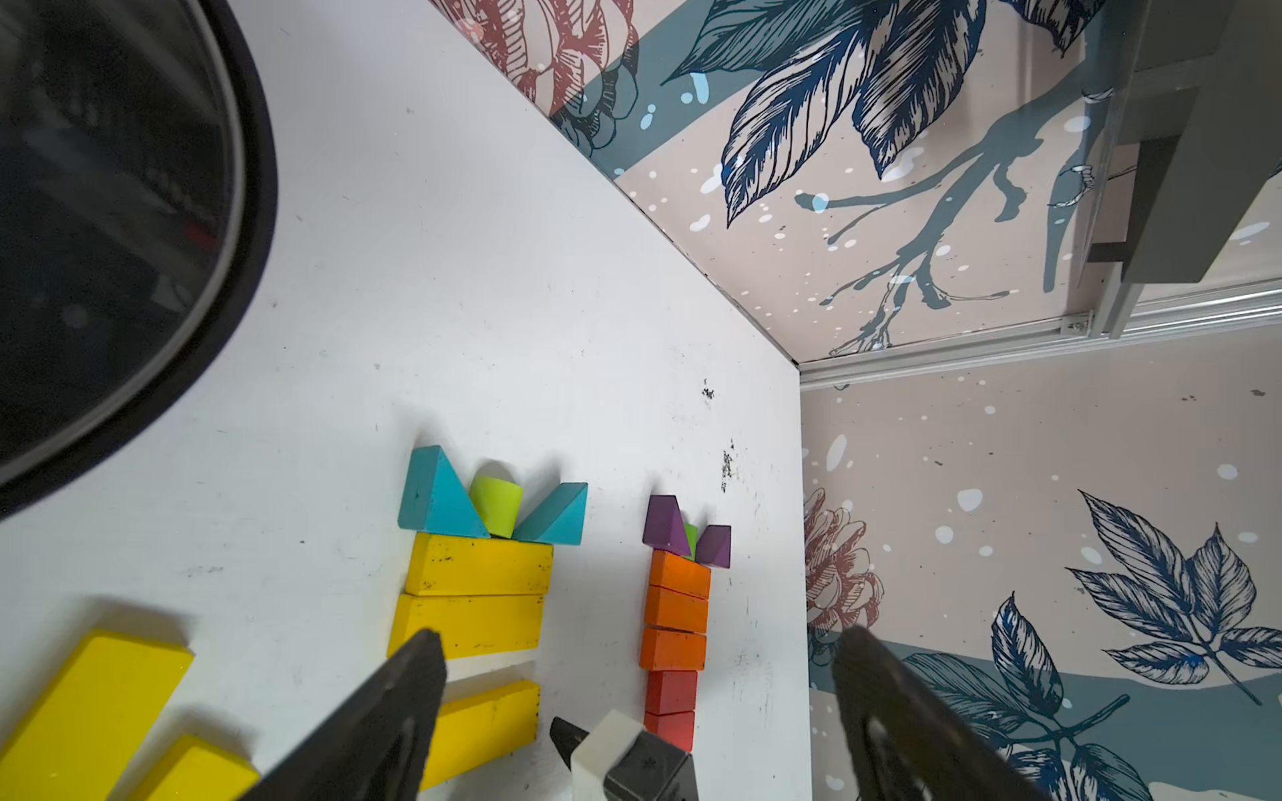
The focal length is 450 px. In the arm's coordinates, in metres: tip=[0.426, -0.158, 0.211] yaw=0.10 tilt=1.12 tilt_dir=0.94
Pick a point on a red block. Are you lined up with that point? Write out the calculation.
Red block: at (670, 693)
Going straight down, the gripper lands at: (293, 582)
Offset right in the picture: about 0.289 m
Offset up in the picture: about -0.109 m
Picture right, in the arm's axes = (cos(yaw), sin(yaw)) = (cos(0.10), sin(0.10)) = (0.995, 0.100)
Picture up, in the arm's axes = (-sin(yaw), cos(yaw)) = (-0.100, 0.995)
Move = offset right * picture right + offset up * picture up = 0.289 * (0.995, 0.100) + (-0.109) * (-0.100, 0.995) = (0.298, -0.080) m
Target = tip + move = (0.426, -0.158) + (0.298, -0.080) = (0.724, -0.238) m
Length of the move = sqrt(0.298^2 + (-0.080)^2) = 0.309 m
Lined up (within 0.02 m)? 0.309 >= 0.02, so no
